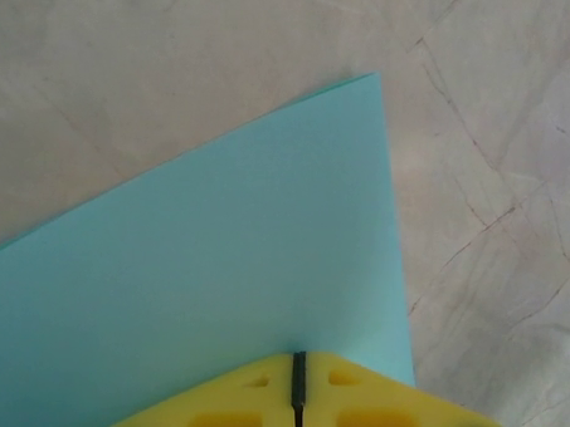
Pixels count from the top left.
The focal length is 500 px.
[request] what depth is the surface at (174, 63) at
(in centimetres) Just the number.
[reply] 6.0
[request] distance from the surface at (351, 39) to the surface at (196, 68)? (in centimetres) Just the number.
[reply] 2.5
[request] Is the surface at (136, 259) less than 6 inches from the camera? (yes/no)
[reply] yes
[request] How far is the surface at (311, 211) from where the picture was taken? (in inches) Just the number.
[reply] 3.2
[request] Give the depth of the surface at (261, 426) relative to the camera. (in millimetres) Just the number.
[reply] 71
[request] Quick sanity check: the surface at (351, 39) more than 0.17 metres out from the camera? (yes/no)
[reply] no
